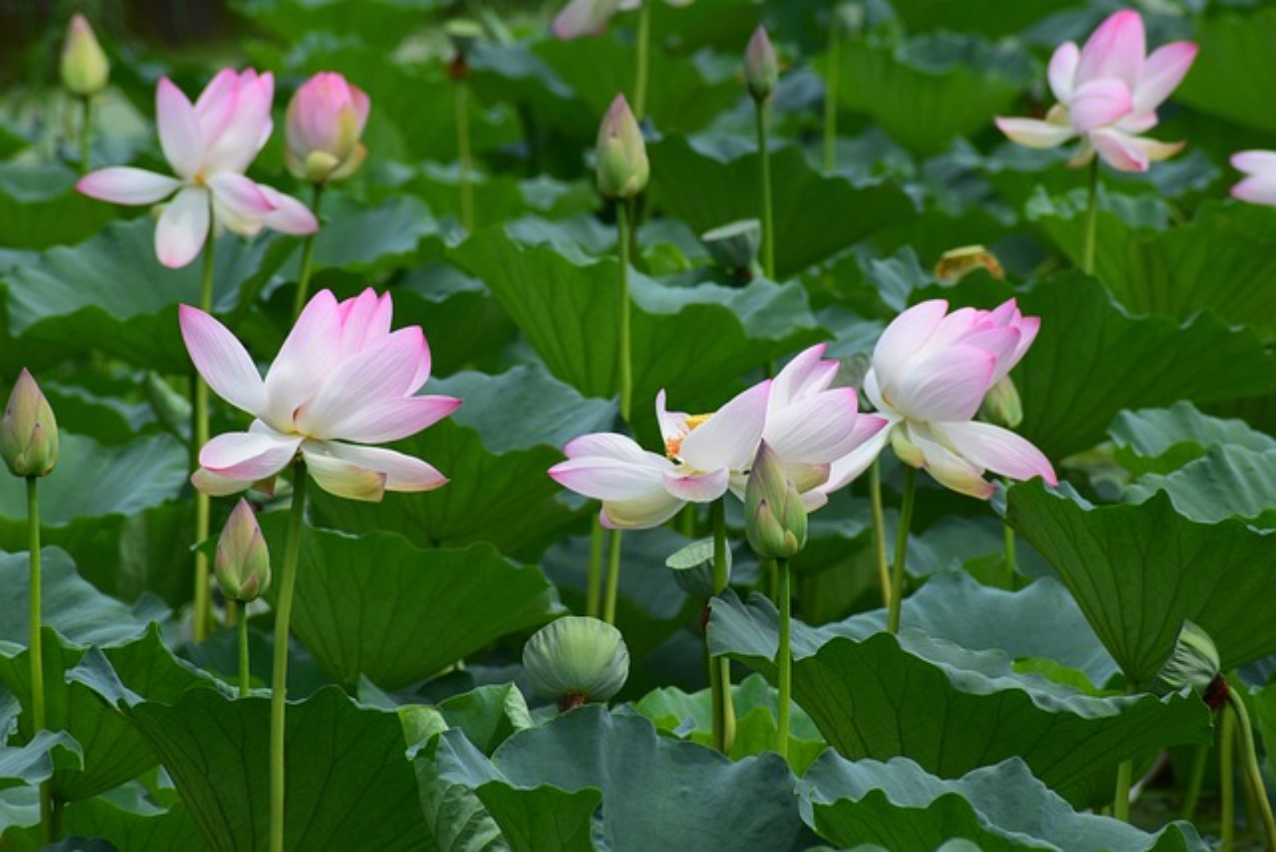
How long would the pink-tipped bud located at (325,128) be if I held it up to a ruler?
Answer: Roughly 0.4ft.
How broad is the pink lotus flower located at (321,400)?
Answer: Roughly 0.6ft.
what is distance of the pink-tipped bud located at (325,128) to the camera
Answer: Roughly 10.5ft.
